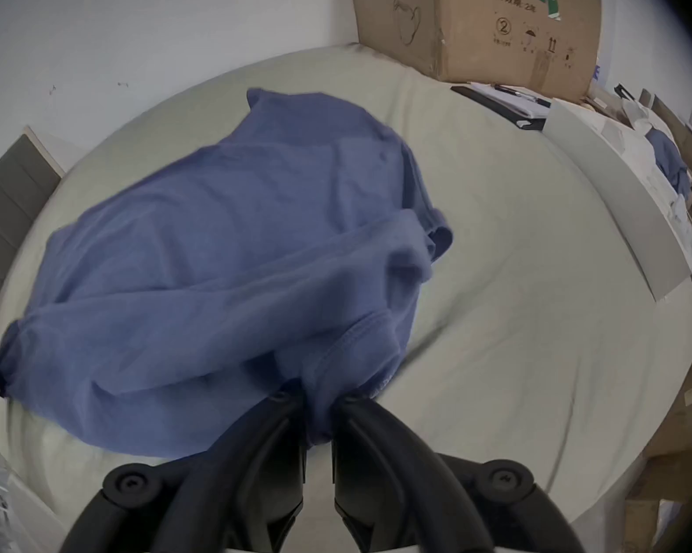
Next: the point at (487, 269) or the point at (420, 143), which is closer to the camera? The point at (487, 269)
Next: the point at (507, 383) or the point at (145, 110), which is closer to the camera? The point at (507, 383)
Next: the point at (184, 192) or the point at (484, 240), which is closer to the camera? The point at (484, 240)
Estimate the camera's range to the point at (388, 394). 5.1 inches
Measure the straight-line distance from the point at (145, 110) to the point at (487, 269). 47.8 inches
